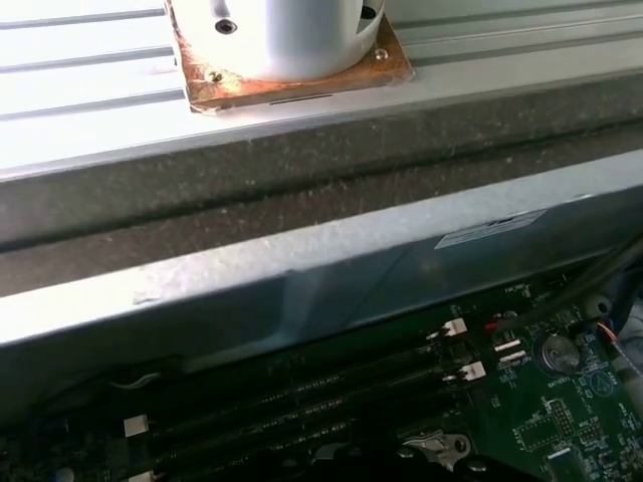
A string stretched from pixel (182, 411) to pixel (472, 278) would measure 138mm.
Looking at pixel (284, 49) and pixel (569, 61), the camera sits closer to pixel (284, 49).
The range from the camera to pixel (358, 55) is 276mm.
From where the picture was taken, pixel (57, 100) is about 252mm away.
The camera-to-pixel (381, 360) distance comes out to 190mm.
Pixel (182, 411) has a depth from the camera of 172mm.
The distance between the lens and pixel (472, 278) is 174mm.
